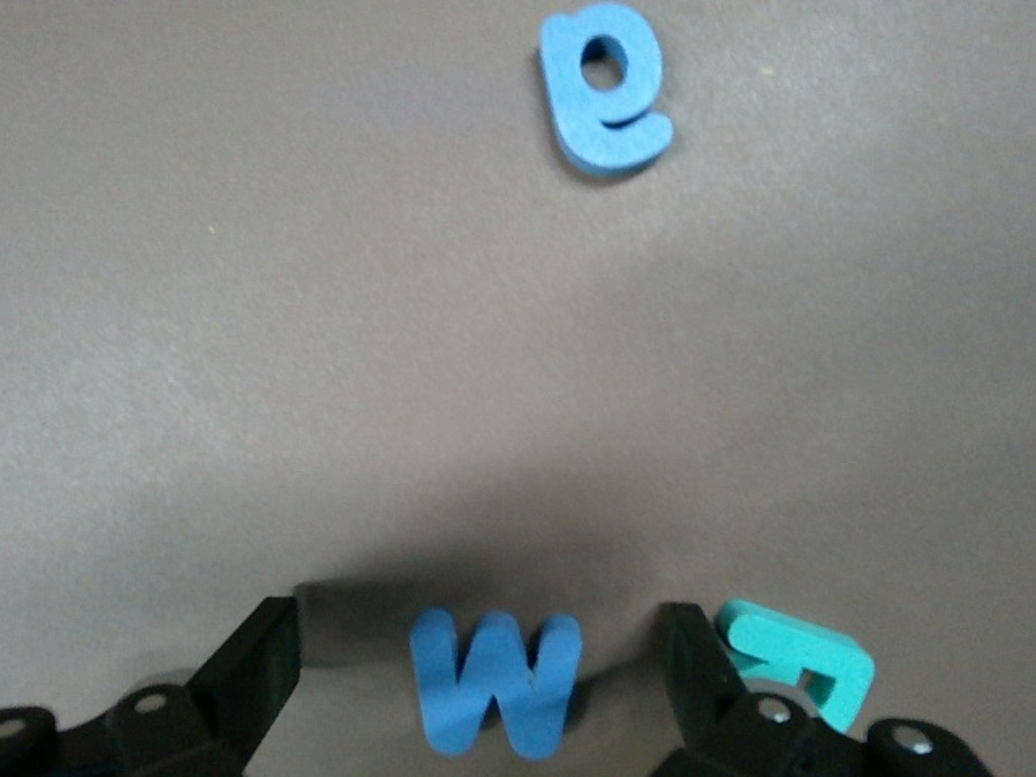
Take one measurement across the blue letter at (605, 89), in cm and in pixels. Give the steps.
Physical size ≈ 2.4 cm
Opposite edges: (548, 100), (661, 79)
Size in the image = √((661 - 548)² + (100 - 79)²) = 115 px
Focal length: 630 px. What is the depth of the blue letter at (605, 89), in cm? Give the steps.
Distance from the camera = focal length · physical size / size in the image = 630 · 2.4 / 115 = 13.1 cm
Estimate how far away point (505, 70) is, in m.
0.14
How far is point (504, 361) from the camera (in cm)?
14.0
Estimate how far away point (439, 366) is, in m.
0.14
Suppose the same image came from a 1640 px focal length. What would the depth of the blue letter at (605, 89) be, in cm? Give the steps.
Distance from the camera = focal length · physical size / size in the image = 1640 · 2.4 / 115 = 34.2 cm
